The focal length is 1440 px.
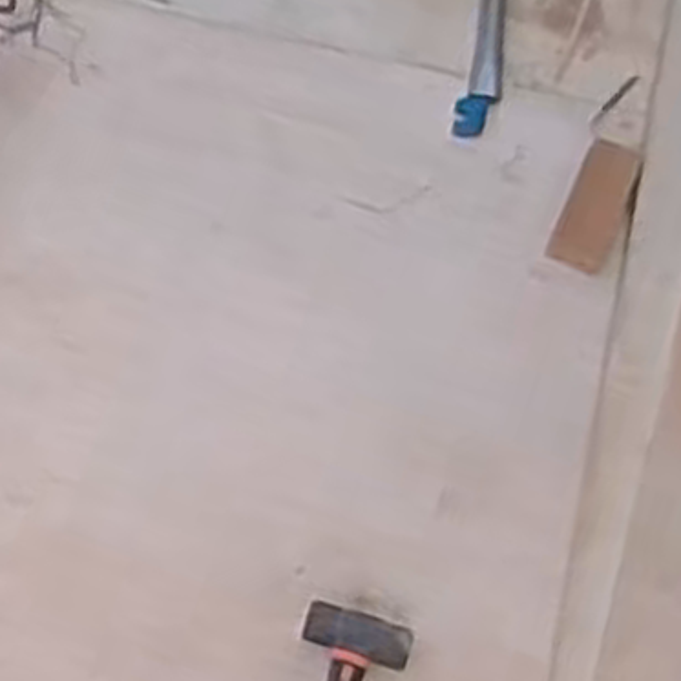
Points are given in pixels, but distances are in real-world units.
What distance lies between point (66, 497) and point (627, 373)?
610mm

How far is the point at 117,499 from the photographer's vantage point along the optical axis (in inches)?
58.78

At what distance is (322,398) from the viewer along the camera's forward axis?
153.6 centimetres

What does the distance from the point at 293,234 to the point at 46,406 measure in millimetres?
332

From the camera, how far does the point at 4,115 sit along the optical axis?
1631 millimetres

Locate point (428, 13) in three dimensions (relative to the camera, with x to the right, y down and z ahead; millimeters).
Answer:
(106, -397, 1732)

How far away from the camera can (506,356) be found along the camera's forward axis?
1.55 metres

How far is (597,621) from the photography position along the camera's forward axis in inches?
58.10

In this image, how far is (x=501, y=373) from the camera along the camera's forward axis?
1.55 metres

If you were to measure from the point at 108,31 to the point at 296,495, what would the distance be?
0.61m

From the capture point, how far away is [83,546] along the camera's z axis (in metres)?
1.48

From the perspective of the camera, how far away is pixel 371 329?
5.133 ft

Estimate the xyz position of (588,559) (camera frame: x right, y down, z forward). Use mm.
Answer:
(253, 223, 1495)

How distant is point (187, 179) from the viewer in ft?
5.36

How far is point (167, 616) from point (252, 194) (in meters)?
0.48

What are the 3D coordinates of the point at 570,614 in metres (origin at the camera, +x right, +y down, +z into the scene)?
(0.231, 0.275, 1.475)
